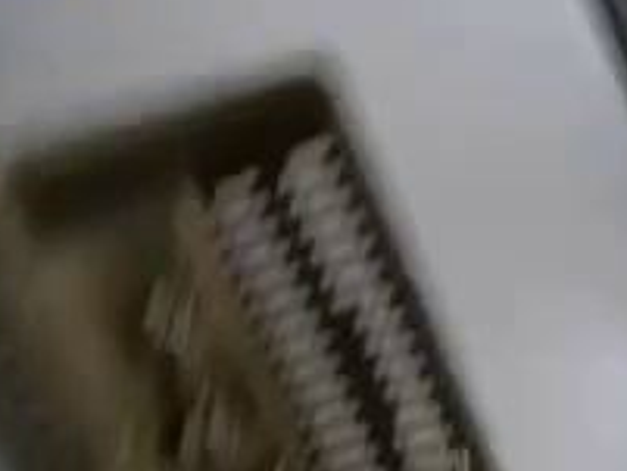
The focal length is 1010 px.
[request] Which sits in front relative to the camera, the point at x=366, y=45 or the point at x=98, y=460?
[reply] the point at x=98, y=460
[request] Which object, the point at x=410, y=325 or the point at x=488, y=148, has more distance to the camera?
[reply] the point at x=488, y=148
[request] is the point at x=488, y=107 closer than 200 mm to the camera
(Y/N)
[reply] N
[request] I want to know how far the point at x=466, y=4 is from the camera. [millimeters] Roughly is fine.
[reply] 433 mm
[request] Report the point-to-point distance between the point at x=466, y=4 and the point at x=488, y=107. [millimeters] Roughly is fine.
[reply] 45 mm
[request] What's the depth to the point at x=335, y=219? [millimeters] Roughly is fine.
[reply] 257 mm
